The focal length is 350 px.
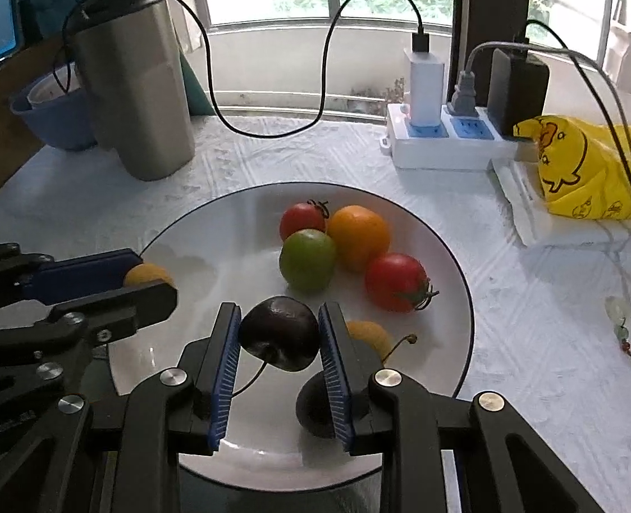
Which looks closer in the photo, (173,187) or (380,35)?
(173,187)

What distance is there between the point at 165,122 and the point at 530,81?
29.5 cm

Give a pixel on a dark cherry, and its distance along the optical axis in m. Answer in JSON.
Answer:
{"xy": [280, 335], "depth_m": 0.109}

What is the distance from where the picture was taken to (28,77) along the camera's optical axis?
0.281m

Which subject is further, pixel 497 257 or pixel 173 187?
pixel 173 187

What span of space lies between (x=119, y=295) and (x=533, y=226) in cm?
23.3

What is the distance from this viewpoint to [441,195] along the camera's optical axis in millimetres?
243

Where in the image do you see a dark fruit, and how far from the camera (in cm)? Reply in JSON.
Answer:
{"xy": [314, 408], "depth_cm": 12.7}

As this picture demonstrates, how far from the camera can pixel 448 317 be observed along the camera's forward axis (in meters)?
0.153

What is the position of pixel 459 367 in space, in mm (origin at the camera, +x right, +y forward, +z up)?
(60, 129, -46)

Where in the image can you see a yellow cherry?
(367, 335)

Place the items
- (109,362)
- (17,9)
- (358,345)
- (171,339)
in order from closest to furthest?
(358,345) → (109,362) → (171,339) → (17,9)

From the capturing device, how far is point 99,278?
0.135 m

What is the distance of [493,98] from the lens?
0.796 ft

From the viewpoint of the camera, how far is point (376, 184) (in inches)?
10.09

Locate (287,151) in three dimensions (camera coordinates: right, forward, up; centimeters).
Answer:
(-2.4, 29.1, 9.1)

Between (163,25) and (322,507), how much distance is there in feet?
1.019

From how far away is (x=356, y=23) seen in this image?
1455 millimetres

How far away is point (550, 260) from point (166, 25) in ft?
1.057

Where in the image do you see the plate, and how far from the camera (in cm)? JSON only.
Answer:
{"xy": [182, 236], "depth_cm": 19.6}

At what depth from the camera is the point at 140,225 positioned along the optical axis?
0.240 metres
